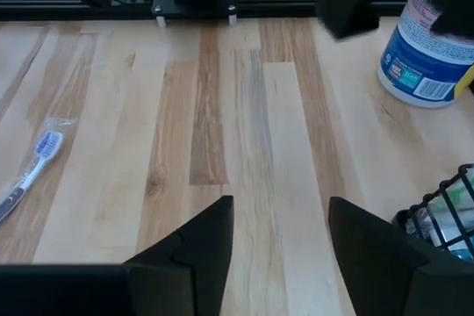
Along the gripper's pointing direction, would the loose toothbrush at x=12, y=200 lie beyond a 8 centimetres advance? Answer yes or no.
Yes.

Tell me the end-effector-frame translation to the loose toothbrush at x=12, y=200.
Left 243 millimetres, down 76 millimetres, forward 142 millimetres.

